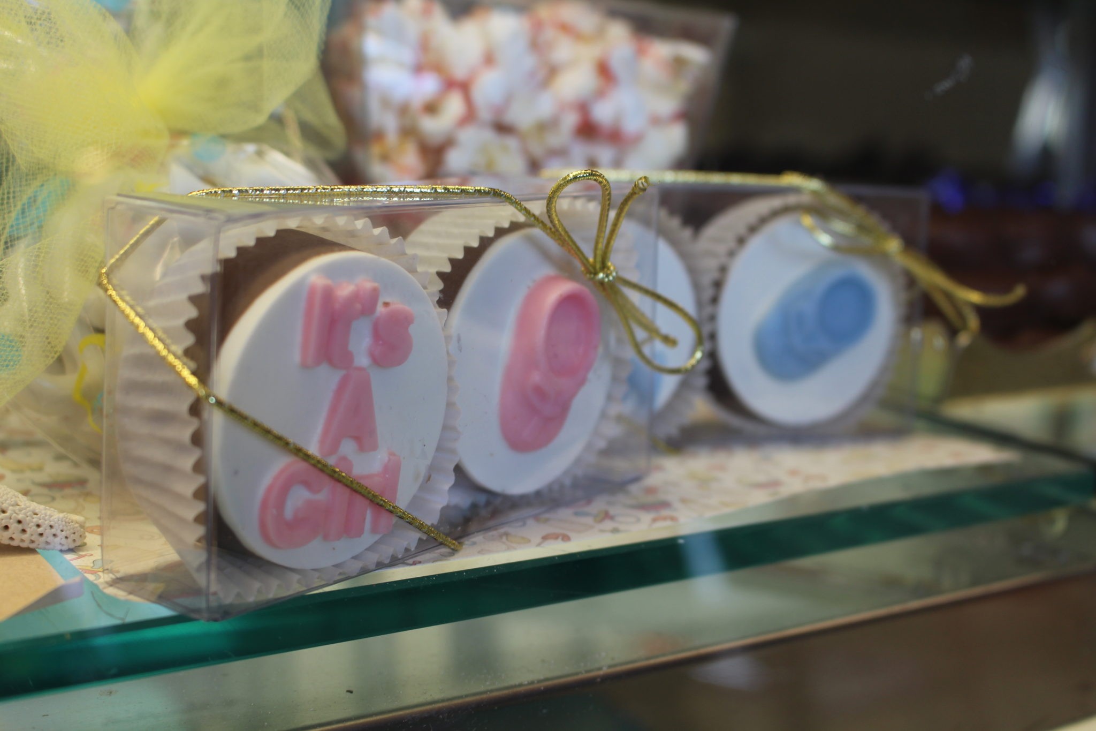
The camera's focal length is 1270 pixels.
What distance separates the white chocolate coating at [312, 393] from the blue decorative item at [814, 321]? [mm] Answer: Straight line: 145 mm.
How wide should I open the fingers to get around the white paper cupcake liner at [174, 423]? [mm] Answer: Best guess: 57 mm.
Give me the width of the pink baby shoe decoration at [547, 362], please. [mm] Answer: Probably around 15 mm.
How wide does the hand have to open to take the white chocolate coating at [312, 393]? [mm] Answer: Around 48 mm, I'd say.
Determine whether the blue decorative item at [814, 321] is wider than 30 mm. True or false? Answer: False.
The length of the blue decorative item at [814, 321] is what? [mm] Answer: I'd put the blue decorative item at [814, 321] at 32 mm.
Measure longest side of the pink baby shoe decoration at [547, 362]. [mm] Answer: It's 32 mm long.
